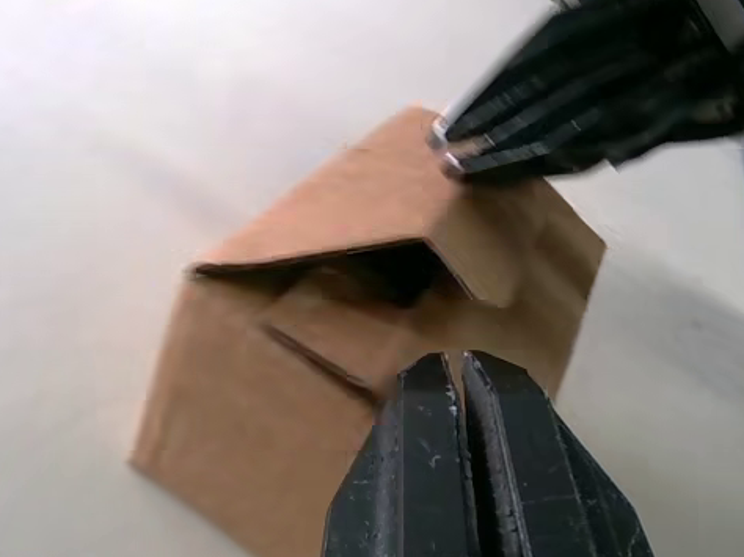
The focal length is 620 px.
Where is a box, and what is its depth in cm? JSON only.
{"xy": [259, 363], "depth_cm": 11.6}
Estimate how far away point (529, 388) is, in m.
0.078
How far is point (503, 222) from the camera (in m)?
0.132
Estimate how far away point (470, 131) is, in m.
0.120
